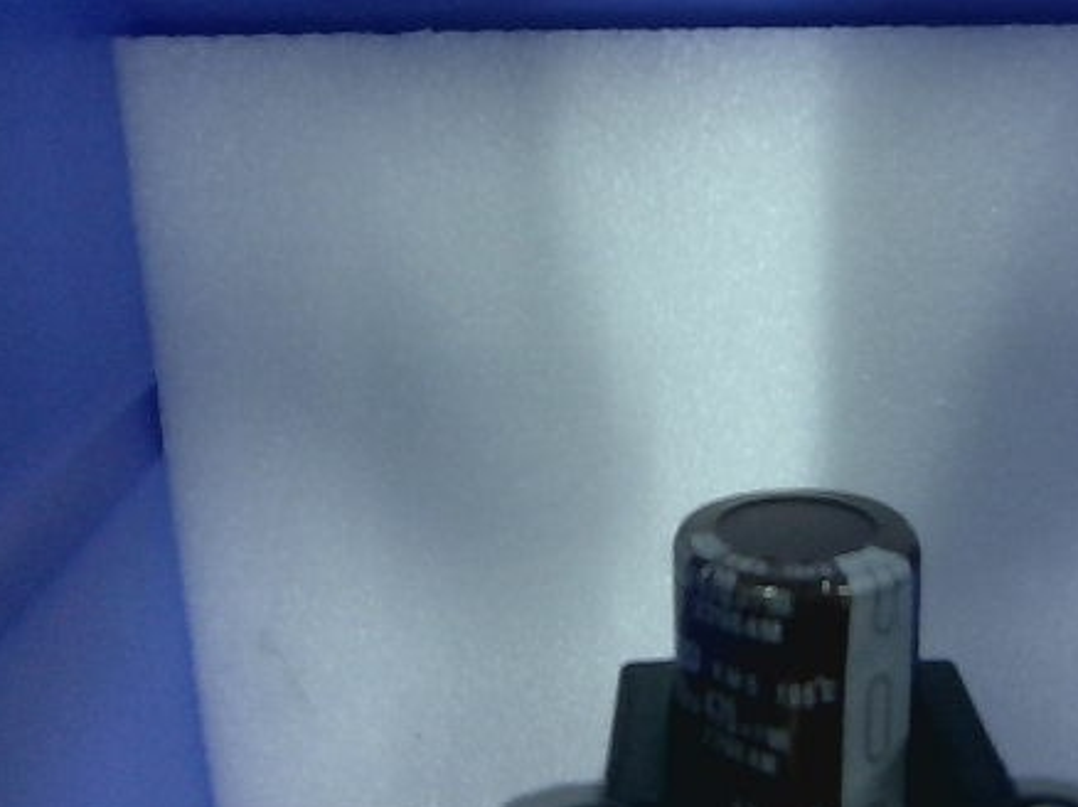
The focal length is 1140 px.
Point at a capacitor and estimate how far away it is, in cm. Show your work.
Location: (798, 581)
Opposite edges: (675, 693), (909, 697)
Size in the image = sqrt((909 - 675)^2 + (697 - 693)^2) = 234 px
Actual size ≈ 2.8 cm
Depth = focal length * actual size / size in the image = 1140 * 2.8 / 234 = 13.6 cm
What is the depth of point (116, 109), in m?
0.191
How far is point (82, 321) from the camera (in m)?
0.179
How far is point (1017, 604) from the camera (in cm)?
23.0
